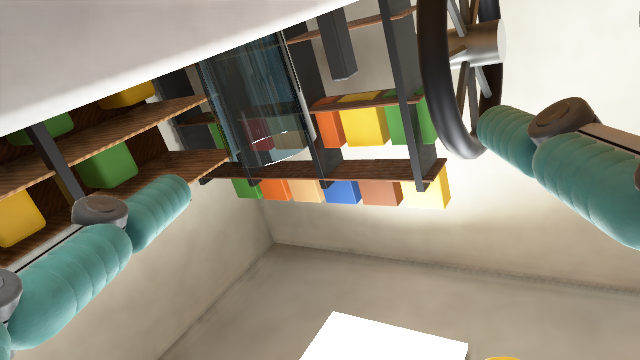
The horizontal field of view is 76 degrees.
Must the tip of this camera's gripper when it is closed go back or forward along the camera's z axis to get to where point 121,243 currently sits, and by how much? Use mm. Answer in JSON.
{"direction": "back", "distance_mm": 51}

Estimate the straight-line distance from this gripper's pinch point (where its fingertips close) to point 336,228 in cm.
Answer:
437.5

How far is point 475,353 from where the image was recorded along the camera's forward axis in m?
3.019

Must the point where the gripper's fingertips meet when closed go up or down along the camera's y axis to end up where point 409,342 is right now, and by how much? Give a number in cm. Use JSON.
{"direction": "down", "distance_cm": 124.5}

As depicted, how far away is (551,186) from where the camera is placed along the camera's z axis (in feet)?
0.306

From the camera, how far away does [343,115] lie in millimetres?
2946

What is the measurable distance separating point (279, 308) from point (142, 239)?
13.639ft

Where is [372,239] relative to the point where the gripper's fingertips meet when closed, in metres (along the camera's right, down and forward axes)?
(0.542, 0.601, 4.135)

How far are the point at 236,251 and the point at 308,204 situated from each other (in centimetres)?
101.1

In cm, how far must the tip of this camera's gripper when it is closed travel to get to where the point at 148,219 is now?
7.5

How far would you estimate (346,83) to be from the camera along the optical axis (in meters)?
3.539

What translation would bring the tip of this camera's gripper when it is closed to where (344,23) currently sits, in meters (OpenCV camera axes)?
(0.015, -0.186, 0.254)

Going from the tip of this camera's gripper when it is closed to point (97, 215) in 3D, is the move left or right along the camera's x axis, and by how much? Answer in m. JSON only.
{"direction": "left", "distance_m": 0.074}

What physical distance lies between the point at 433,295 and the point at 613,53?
2.284m

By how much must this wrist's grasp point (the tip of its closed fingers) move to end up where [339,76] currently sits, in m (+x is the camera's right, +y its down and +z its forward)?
(0.010, -0.134, 0.264)

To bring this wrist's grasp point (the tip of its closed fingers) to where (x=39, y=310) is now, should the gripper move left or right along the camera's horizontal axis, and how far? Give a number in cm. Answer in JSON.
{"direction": "left", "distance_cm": 6.9}

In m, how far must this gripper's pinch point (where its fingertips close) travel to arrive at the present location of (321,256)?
4.590

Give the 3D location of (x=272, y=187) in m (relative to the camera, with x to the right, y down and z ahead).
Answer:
(-0.436, 0.069, 3.749)

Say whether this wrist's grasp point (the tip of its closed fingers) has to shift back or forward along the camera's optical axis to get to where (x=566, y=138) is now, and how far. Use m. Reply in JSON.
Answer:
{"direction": "back", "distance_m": 0.070}

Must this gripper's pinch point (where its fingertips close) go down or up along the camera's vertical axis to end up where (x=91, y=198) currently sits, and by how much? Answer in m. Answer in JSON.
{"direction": "up", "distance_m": 0.020}
